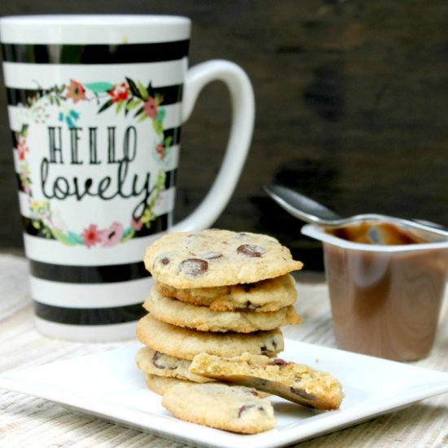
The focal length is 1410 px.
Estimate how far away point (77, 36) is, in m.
0.611
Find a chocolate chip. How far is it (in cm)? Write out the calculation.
Position in the image: (194, 266)
Edges: (179, 267), (208, 266)
Apparent size = sqrt((208 - 179)^2 + (267 - 266)^2) = 29 px
True size ≈ 1.1 cm
Depth = focal length * true size / apparent size = 1410 * 1.1 / 29 = 53.5 cm
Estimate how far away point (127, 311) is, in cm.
65.0
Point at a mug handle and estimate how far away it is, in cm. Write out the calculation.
Position in the image: (234, 138)
Edges: (208, 226), (228, 61)
Apparent size = sqrt((228 - 208)^2 + (226 - 61)^2) = 166 px
True size ≈ 8.0 cm
Depth = focal length * true size / apparent size = 1410 * 8.0 / 166 = 68.0 cm
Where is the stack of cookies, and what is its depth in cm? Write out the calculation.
Position in the image: (215, 322)
Edges: (204, 423), (225, 230)
Apparent size = sqrt((225 - 204)^2 + (423 - 230)^2) = 194 px
True size ≈ 7.4 cm
Depth = focal length * true size / apparent size = 1410 * 7.4 / 194 = 53.8 cm
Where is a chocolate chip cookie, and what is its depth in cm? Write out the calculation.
Position in the image: (217, 258)
Edges: (144, 260), (299, 261)
Apparent size = sqrt((299 - 144)^2 + (261 - 260)^2) = 155 px
True size ≈ 6.0 cm
Depth = focal length * true size / apparent size = 1410 * 6.0 / 155 = 54.6 cm
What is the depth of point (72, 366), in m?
0.564
